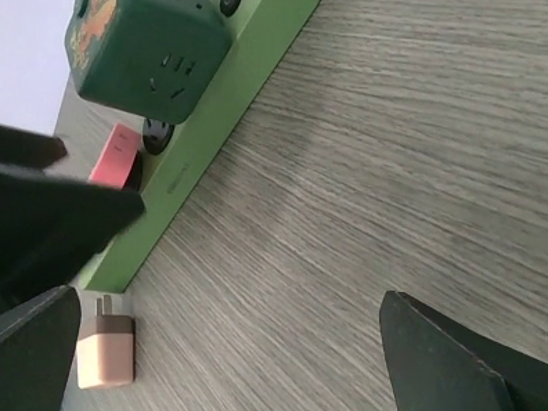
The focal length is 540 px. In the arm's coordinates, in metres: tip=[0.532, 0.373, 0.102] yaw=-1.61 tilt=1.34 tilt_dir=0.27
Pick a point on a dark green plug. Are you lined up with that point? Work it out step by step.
Dark green plug: pixel (147, 38)
Spot straight below the gripper: (400, 326)
Gap right in the image: about -0.061 m
Gap up in the image: about 0.126 m
Image right, in the arm's axes = (cos(yaw), sin(yaw)) = (cos(-1.61), sin(-1.61)) = (-0.039, -0.999)
Image up, in the arm's axes = (-sin(yaw), cos(yaw)) = (0.999, -0.039)
Move = gap right * image right + gap up * image up = -0.061 * (-0.039, -0.999) + 0.126 * (0.999, -0.039) = (0.128, 0.056) m
New position = tip + move = (0.532, 0.373) + (0.128, 0.056) = (0.660, 0.429) m
Length of the move = sqrt(0.128^2 + 0.056^2) = 0.140 m
Lined up (within 0.02 m)? 0.140 >= 0.02, so no
